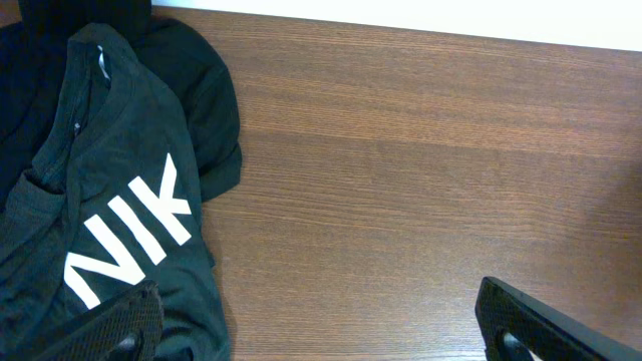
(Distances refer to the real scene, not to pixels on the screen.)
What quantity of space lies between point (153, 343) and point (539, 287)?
1.383ft

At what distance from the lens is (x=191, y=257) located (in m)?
0.34

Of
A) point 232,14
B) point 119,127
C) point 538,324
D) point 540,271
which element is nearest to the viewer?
point 538,324

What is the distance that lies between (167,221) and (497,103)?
1.358 feet

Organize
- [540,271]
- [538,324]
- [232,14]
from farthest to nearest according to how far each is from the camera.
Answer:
[232,14] → [540,271] → [538,324]

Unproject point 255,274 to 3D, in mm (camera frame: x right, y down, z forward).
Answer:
(-73, 103, 360)

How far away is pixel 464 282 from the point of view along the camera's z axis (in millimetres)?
372

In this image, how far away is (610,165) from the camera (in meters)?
0.41

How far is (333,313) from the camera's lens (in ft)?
1.18

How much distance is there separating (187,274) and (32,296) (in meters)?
0.15

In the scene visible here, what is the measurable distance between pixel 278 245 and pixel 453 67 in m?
0.31

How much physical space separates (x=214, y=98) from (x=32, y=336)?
302 mm

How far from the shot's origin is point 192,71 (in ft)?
1.25

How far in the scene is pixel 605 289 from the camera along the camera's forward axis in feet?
1.25

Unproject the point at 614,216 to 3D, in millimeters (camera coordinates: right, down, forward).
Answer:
(359, 43, 395)

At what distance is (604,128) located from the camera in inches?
16.21

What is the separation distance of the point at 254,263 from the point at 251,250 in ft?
0.05

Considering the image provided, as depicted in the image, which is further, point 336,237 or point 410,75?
point 410,75

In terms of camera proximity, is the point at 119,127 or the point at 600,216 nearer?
the point at 119,127

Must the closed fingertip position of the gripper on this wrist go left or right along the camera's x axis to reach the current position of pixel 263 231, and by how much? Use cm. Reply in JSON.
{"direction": "left", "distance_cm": 6.5}

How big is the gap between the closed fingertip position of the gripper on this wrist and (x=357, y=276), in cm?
28.4

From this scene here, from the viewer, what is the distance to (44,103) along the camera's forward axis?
354 mm

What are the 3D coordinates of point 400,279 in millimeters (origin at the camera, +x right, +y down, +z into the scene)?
(90, 111, 368)

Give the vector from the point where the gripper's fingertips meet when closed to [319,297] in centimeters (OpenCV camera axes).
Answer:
(-0.1, 9.5, 26.5)

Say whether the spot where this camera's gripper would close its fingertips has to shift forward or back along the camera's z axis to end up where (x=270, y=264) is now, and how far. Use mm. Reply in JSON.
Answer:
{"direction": "forward", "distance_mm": 267}

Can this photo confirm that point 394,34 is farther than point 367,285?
Yes

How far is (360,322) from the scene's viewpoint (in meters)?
0.36
